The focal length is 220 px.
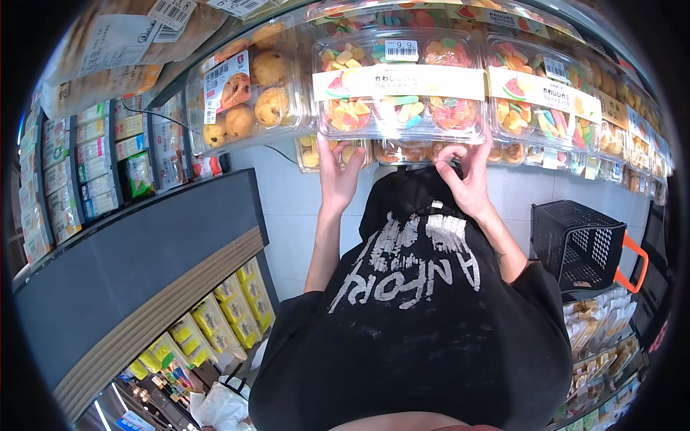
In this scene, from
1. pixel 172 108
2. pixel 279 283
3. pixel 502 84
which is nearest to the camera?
pixel 502 84

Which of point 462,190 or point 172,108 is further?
point 172,108

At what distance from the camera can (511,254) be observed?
28.5 centimetres

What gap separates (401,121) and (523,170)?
1.275 m

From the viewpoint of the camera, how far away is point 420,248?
288mm

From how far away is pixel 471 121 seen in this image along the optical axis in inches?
8.78

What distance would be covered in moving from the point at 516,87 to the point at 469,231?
23.4 centimetres

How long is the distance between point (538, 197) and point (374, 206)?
125.5cm

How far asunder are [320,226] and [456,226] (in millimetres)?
220

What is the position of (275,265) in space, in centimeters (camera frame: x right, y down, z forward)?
(-59.0, 33.9, 179.9)

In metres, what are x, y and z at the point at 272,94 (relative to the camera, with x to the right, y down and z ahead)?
(-0.090, -0.163, 0.231)

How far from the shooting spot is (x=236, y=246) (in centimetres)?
135.9

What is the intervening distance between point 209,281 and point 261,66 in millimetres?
1281

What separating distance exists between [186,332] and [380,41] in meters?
1.608

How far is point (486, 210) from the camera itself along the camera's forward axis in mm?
274

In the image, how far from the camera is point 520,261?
0.934ft

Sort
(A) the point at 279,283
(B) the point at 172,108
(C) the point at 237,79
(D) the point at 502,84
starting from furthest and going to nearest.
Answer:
(A) the point at 279,283, (B) the point at 172,108, (C) the point at 237,79, (D) the point at 502,84

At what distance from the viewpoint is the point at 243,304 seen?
153.5cm

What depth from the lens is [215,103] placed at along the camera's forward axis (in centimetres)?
24.5

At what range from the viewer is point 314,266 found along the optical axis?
1.225ft

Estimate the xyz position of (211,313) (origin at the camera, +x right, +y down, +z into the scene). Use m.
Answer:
(-0.895, 0.597, 1.210)

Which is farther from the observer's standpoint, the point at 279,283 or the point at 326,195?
the point at 279,283

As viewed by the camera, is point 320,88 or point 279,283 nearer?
point 320,88
